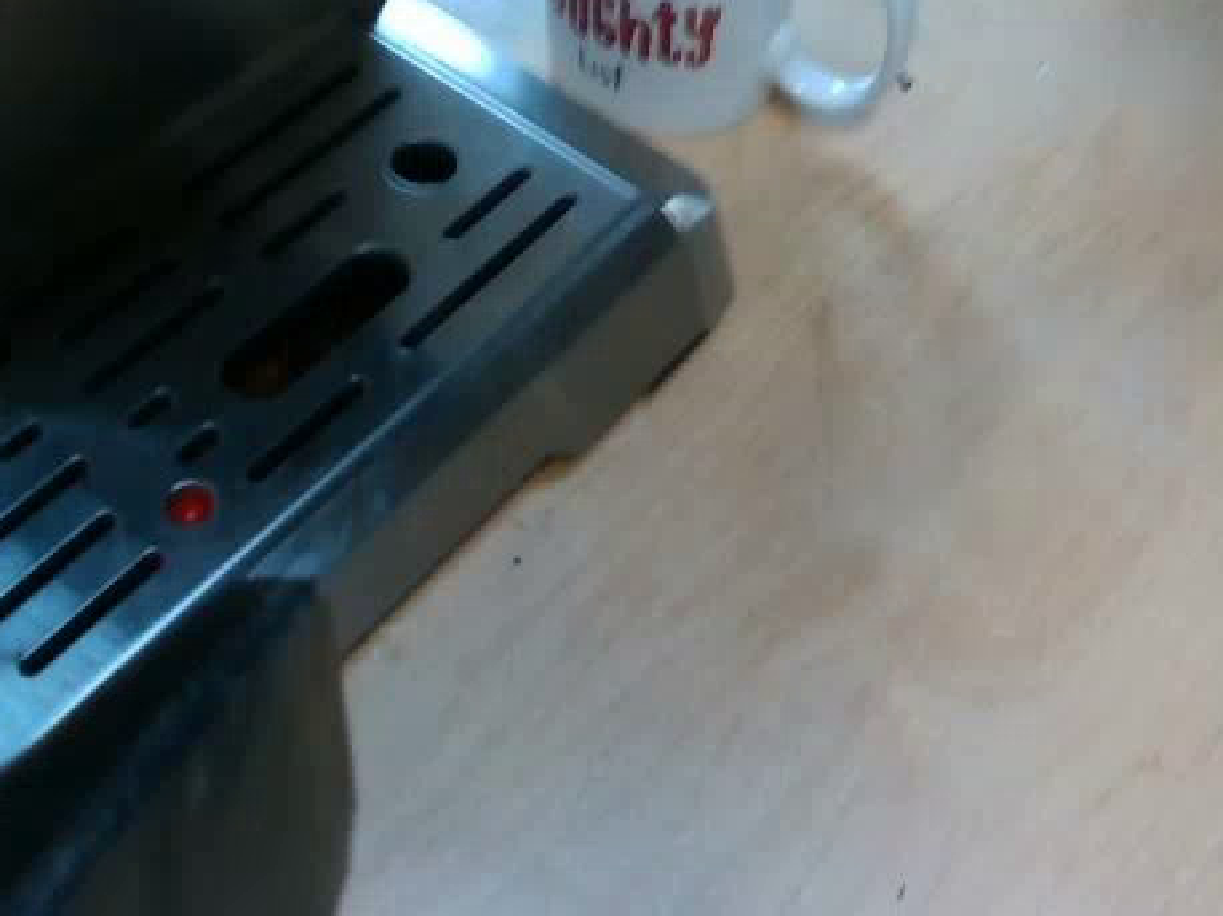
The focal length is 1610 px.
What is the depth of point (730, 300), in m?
0.47
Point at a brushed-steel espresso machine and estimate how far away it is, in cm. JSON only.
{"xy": [260, 289], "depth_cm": 40.3}
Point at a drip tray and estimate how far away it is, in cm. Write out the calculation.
Pixel: (396, 287)
Edges: (88, 227), (370, 623)
Span in the image = sqrt((370 - 88)**2 + (623 - 227)**2) = 486 px
Actual span ~ 12.5 cm
Depth = focal length * actual span / span in the image = 1610 * 12.5 / 486 = 41.4 cm
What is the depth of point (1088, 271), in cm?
50.9
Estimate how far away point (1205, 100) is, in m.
0.56
